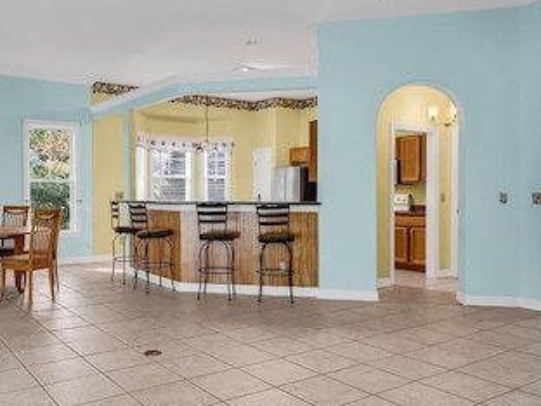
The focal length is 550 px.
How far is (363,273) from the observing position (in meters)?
5.84

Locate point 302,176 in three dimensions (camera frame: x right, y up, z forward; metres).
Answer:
(0.49, 0.45, 9.27)

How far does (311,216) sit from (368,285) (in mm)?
916

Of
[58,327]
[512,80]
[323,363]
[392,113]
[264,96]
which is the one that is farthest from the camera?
[264,96]

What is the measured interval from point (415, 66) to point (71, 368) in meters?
4.35

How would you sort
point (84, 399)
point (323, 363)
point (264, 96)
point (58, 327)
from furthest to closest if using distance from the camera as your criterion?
point (264, 96) > point (58, 327) > point (323, 363) > point (84, 399)

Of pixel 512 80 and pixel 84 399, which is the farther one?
pixel 512 80

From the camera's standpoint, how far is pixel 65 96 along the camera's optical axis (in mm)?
8123

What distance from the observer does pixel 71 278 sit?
271 inches

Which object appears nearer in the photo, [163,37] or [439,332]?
[439,332]

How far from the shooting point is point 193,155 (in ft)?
33.1

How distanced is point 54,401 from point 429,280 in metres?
5.47

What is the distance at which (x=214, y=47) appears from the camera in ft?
22.2

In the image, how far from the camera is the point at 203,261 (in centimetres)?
627

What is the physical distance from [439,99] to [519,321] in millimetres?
3415

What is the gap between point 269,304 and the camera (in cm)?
563

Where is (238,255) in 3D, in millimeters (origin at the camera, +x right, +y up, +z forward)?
(-386, -592, 6191)

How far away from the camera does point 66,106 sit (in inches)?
321

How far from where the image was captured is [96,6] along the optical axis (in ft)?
16.6

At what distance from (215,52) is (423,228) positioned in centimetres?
371

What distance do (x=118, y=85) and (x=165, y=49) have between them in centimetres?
220

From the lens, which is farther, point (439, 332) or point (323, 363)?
point (439, 332)

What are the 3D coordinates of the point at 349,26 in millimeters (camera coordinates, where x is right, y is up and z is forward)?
(786, 1828, 5823)
